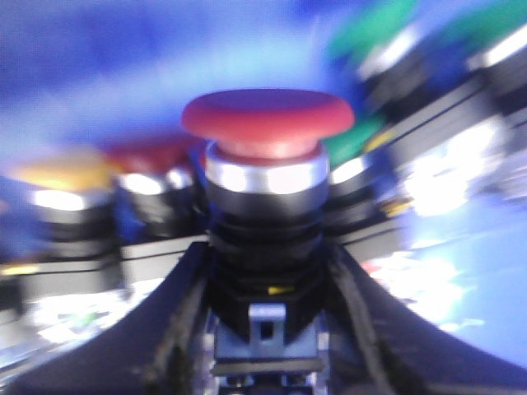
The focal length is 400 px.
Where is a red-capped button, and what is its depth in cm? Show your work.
Pixel: (269, 123)
Endpoints: (182, 123), (352, 123)
Apparent size = 352 - 182 = 170 px
True size ≈ 4.1 cm
Depth = focal length * true size / apparent size = 400 * 4.1 / 170 = 9.6 cm
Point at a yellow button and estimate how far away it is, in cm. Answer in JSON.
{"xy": [79, 169], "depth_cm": 15.9}
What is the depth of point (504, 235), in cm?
22.2
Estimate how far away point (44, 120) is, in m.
0.172
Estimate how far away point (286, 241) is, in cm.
9.6
